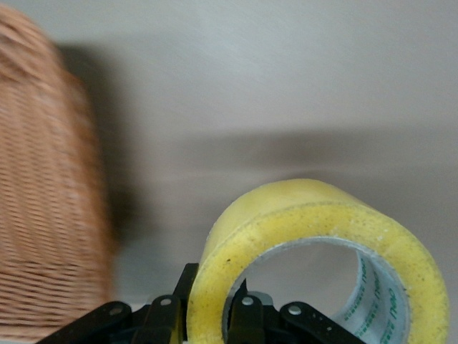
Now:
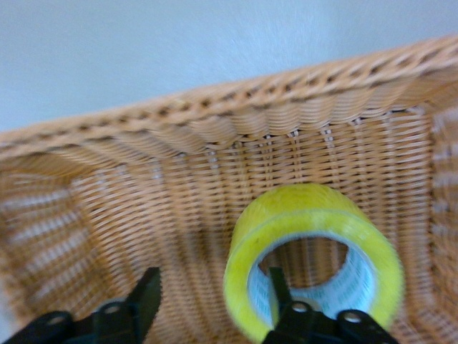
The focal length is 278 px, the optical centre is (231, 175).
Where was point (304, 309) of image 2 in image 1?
on the gripper
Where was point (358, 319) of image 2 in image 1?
on the gripper
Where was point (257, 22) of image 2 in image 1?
out of view
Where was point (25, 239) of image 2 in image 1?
out of view
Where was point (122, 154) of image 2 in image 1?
out of view
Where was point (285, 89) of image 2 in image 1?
out of view
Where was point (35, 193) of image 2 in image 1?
out of view
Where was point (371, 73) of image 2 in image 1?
out of view
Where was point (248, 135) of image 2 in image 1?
out of view
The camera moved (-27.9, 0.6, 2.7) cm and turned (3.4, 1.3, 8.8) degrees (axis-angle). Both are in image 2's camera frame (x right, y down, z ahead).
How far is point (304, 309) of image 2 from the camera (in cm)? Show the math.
Match in image 1: it moves with the camera, so can't triangulate
Depth ≈ 11.1 cm
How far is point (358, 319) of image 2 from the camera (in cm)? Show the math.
Match in image 1: it moves with the camera, so can't triangulate
Depth ≈ 10.1 cm
